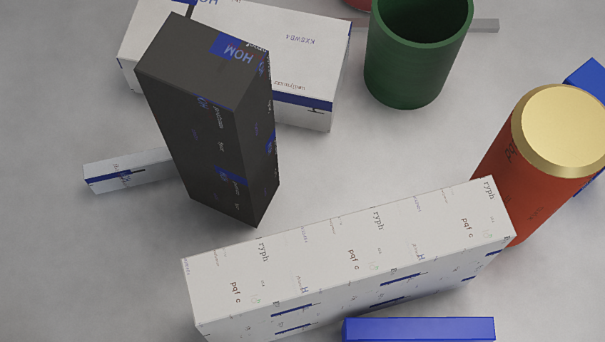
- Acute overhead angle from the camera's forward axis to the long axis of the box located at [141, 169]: 76°
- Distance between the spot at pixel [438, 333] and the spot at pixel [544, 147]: 0.128 m
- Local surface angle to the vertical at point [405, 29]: 1°
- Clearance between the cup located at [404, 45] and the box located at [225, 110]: 0.095 m
